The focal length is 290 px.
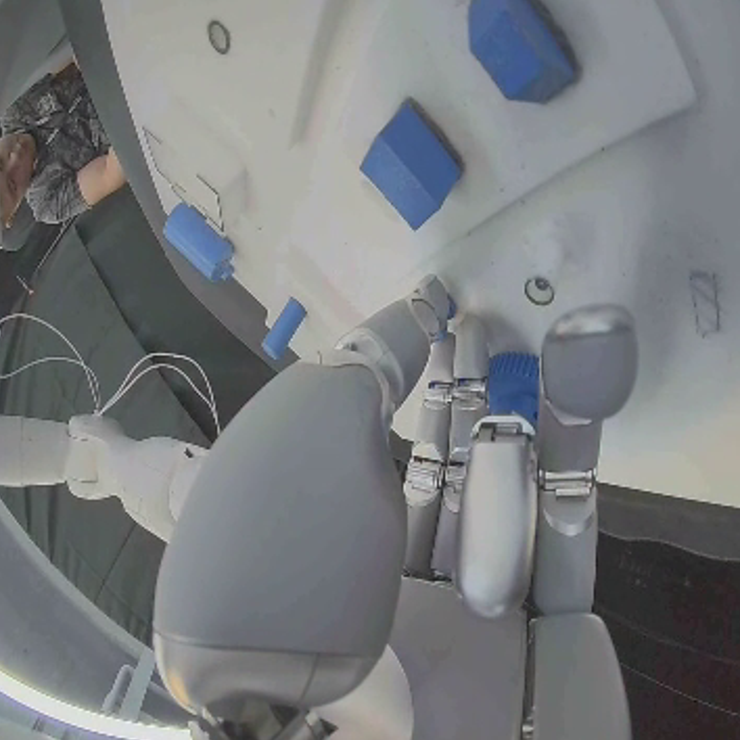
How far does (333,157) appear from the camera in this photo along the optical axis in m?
0.103

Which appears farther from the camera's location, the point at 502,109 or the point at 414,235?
the point at 414,235

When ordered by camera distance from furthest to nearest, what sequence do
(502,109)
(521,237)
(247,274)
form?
(247,274) > (521,237) > (502,109)

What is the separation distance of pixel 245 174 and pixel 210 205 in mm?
33

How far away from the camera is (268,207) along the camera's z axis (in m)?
0.159

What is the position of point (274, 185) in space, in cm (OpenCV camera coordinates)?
(-5.1, -8.1, 13.9)

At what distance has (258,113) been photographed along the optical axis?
3.94 inches

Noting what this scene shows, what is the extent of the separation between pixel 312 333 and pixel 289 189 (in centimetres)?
11.6

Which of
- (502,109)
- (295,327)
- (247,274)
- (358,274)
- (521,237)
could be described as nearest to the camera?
(502,109)

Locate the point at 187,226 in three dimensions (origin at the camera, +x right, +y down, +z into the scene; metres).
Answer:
(-0.159, -0.104, 0.209)

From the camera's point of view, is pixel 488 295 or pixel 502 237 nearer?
pixel 502 237

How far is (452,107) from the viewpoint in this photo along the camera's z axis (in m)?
0.061

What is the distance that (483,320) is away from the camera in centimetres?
12.5

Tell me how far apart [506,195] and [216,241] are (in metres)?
0.235

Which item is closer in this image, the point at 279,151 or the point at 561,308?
the point at 561,308

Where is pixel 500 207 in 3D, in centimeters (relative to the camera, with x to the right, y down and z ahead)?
(3.8, -3.9, 7.4)

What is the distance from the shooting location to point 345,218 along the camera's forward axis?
127mm

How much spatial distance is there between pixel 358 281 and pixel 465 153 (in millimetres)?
97

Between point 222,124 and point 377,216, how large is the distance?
0.097 metres

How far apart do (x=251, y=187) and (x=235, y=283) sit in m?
0.206

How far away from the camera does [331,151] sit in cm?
10.1

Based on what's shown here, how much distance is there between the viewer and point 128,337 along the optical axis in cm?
95.1

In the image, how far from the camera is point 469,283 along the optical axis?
0.376 feet
